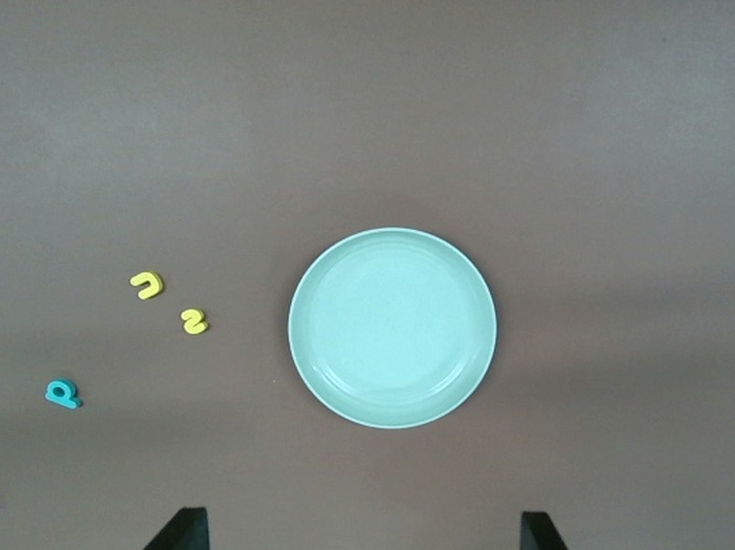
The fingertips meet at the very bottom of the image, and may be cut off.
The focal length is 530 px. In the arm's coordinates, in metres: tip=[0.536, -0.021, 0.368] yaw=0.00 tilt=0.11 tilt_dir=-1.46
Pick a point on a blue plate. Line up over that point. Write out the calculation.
Blue plate: pixel (393, 327)
Where the gripper would land: (384, 307)
Gap right in the picture ≈ 0.008 m
Gap up in the picture ≈ -0.020 m
Picture right, in the arm's axes = (cos(yaw), sin(yaw)) = (cos(0.00), sin(0.00)) = (1.000, 0.000)
Picture up, in the arm's axes = (-sin(yaw), cos(yaw)) = (0.000, 1.000)
Move = gap right × picture right + gap up × picture up = 0.008 × (1.000, 0.000) + (-0.020) × (0.000, 1.000) = (0.008, -0.020) m
Target = tip + move = (0.536, -0.021) + (0.008, -0.020) = (0.544, -0.041) m
Length of the move = √(0.008² + (-0.020)²) = 0.022 m
Lined up before the move (within 0.02 m)? 0.022 ≥ 0.02, so no
